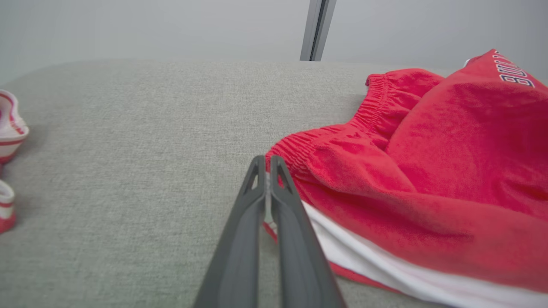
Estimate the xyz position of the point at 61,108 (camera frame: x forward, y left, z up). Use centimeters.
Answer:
(19.7, 20.7, 3.9)

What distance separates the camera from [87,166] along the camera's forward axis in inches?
5.80

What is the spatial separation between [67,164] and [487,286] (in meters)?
0.273

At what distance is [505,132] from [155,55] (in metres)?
0.676

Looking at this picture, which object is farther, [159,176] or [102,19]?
[102,19]

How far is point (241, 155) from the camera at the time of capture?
0.531 feet

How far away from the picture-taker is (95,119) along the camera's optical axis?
18.5 centimetres

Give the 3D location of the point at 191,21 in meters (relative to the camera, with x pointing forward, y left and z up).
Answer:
(0.506, 0.200, 0.311)

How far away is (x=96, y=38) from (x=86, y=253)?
624mm

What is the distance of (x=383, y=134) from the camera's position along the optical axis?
174 millimetres

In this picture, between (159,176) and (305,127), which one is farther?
(305,127)

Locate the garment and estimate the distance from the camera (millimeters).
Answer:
[428, 180], 128 millimeters

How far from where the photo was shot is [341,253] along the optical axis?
116mm

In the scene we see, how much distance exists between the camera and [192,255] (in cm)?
11.2

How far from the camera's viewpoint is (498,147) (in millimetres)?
134

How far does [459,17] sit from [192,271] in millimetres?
813

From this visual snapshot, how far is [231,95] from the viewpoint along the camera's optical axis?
0.223 m

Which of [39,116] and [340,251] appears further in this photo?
[39,116]
